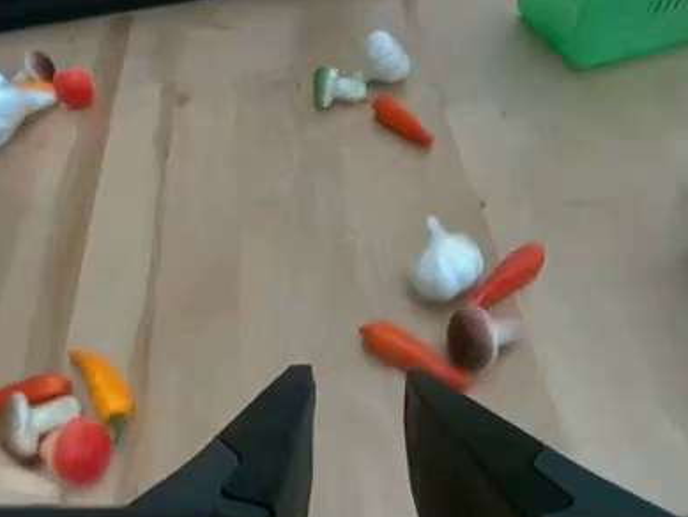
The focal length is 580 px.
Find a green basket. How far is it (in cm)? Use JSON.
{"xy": [609, 15], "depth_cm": 35.3}
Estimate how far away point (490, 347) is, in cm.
25.3
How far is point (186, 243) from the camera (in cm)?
33.8
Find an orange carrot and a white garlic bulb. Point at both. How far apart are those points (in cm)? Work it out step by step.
Orange carrot: at (400, 349), depth ≈ 26.6 cm
White garlic bulb: at (451, 262), depth ≈ 27.6 cm
Difference in the image plane ≈ 4.8 cm
Depth difference = 27.6 - 26.6 = 1.0 cm
Distance = sqrt(difference in the image plane^2 + depth difference^2) = sqrt(4.8^2 + 1.0^2) = 4.9 cm
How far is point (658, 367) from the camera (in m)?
0.26
